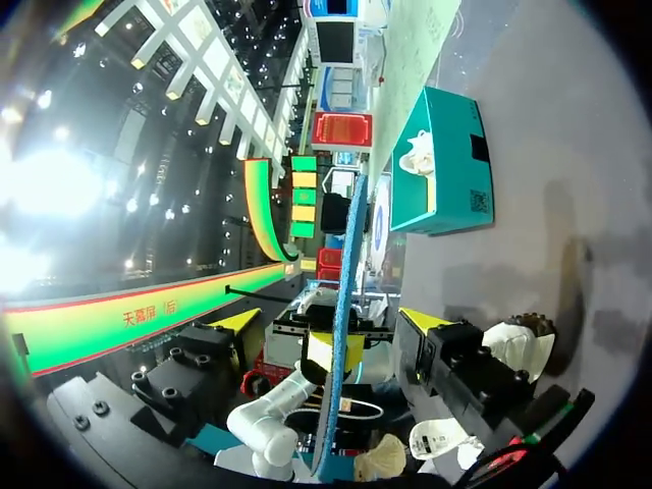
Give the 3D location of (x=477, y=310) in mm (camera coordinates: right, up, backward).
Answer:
(307, -159, -356)

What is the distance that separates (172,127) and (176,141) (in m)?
0.432

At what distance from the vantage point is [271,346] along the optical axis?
197.50 inches

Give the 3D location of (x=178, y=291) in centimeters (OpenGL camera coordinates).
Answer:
(-430.8, -162.9, -488.1)

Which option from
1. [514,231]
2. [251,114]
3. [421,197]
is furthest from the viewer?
[251,114]

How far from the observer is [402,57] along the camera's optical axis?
3.105 m

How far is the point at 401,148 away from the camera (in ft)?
2.186

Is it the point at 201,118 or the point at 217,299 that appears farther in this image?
the point at 217,299

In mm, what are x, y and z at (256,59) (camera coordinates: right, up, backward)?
(-3019, 7096, -6244)

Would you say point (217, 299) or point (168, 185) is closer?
point (168, 185)

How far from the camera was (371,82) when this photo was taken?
18.065ft

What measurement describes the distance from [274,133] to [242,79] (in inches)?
108.06

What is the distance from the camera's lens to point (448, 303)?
491 mm

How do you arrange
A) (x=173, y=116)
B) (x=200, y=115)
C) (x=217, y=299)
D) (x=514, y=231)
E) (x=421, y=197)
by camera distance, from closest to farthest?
(x=514, y=231), (x=421, y=197), (x=173, y=116), (x=200, y=115), (x=217, y=299)

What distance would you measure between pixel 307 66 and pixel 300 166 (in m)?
5.039

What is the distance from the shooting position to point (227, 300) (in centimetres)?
686.7

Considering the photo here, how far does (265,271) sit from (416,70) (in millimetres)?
8027

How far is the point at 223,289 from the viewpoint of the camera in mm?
6622

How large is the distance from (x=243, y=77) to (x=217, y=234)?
588.9 centimetres

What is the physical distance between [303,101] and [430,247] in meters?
9.705

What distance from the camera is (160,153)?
4.134 m

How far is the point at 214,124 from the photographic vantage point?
18.871 ft

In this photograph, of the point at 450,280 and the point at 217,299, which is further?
the point at 217,299
